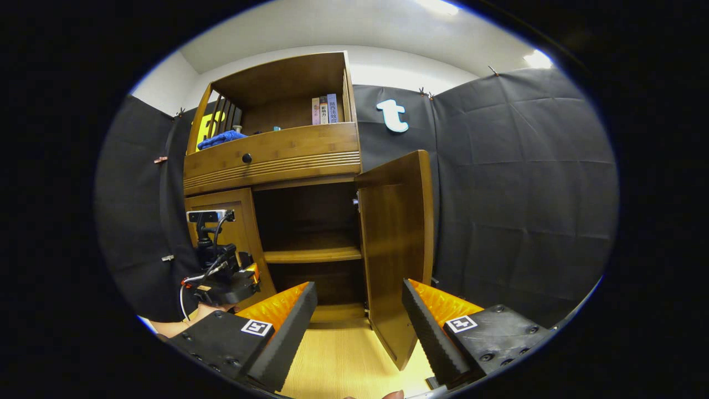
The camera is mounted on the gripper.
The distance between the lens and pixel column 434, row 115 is 42.5 in.
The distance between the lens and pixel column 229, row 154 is 15.2 in.
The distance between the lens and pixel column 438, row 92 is 43.0 in.
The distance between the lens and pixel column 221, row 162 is 15.2 in.
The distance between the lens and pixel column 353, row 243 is 22.3 in.
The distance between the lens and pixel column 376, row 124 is 39.3 in.
